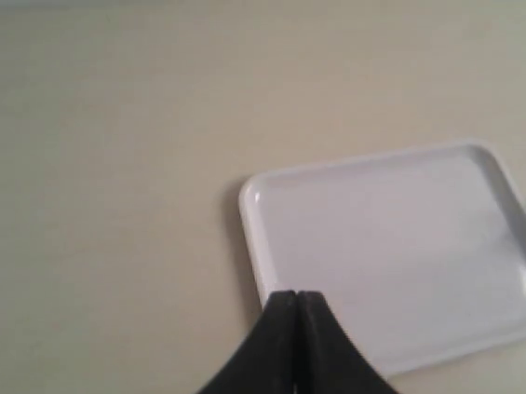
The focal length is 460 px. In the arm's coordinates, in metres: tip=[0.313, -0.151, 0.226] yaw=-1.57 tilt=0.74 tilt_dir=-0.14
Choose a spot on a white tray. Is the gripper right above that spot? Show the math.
White tray: pixel (419, 242)
Where the gripper would land: (257, 362)
Error right in the image ~ 0.141 m
Error up in the image ~ 0.101 m
Image right, in the arm's axes = (cos(yaw), sin(yaw)) = (cos(-1.57), sin(-1.57)) = (0.001, -1.000)
Image up, in the arm's axes = (-sin(yaw), cos(yaw)) = (1.000, 0.001)
Move = error right * image right + error up * image up = 0.141 * (0.001, -1.000) + 0.101 * (1.000, 0.001) = (0.101, -0.141) m
Goal = tip + move = (0.313, -0.151) + (0.101, -0.141) = (0.414, -0.292) m
Distance to move = sqrt(0.101**2 + (-0.141)**2) = 0.173 m
Lined up (within 0.02 m)? 0.173 >= 0.02, so no
